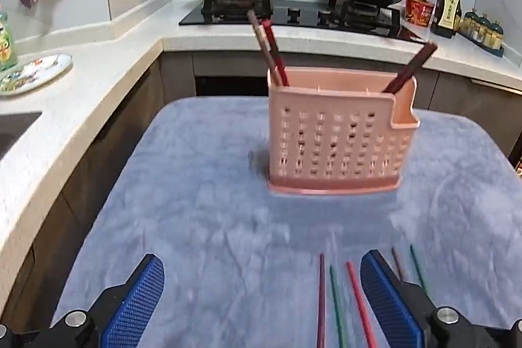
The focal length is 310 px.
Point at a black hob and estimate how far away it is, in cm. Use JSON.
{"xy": [348, 16], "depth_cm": 91.1}
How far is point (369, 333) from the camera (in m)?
0.248
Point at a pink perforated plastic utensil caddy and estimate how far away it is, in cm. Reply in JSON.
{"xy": [340, 137], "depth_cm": 33.6}
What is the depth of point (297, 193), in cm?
39.2
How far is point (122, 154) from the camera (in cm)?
56.3
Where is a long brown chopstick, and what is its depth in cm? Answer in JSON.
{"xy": [428, 49], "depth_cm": 25.8}
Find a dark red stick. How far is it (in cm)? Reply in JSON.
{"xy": [321, 307], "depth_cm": 27.4}
